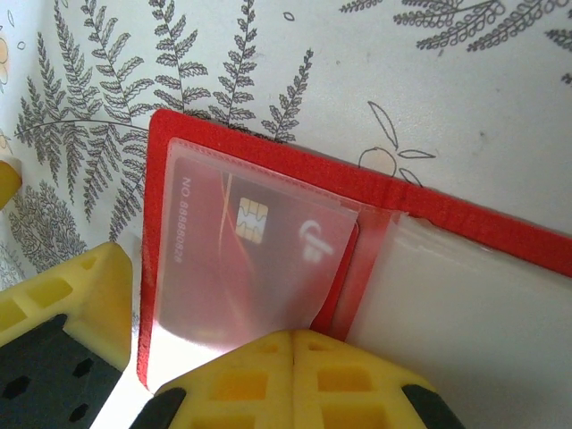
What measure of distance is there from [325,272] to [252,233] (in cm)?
2.2

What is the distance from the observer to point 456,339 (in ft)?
0.23

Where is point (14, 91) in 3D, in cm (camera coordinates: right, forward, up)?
(-12.5, 15.7, 5.6)

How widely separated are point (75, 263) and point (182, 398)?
72 millimetres

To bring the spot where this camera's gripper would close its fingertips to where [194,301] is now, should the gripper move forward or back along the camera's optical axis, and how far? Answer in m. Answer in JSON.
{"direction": "forward", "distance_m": 0.018}

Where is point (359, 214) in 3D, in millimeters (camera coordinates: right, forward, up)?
(16, 78, 0)

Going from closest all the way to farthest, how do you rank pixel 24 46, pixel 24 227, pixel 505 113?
1. pixel 505 113
2. pixel 24 46
3. pixel 24 227

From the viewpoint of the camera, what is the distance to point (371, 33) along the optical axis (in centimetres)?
7.3

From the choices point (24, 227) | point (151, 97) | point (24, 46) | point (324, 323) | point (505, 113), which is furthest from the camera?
point (24, 227)

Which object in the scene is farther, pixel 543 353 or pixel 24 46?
pixel 24 46

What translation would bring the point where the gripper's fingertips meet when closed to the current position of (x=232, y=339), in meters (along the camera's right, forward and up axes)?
(-0.018, 0.014, -0.003)

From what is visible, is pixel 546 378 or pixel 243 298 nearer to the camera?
pixel 546 378

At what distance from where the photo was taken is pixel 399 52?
0.07m

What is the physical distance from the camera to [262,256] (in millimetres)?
94

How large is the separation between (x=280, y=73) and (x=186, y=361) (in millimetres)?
100

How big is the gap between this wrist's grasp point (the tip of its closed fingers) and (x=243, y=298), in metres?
0.02

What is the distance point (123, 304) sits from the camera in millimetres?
118

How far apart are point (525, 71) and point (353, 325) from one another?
6.3 cm

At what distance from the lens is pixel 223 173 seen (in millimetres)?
95

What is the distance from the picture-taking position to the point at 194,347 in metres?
0.12

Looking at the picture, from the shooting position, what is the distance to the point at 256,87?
3.55 inches

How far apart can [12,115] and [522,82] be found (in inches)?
7.91

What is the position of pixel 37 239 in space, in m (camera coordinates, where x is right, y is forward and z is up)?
(-0.127, 0.175, -0.013)

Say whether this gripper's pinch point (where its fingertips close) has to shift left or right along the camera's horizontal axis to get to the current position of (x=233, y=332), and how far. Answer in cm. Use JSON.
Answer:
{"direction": "left", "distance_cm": 1.8}

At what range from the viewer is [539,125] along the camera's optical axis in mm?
61

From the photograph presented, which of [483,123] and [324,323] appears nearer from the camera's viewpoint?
[483,123]

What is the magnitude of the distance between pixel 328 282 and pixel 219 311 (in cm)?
4.0
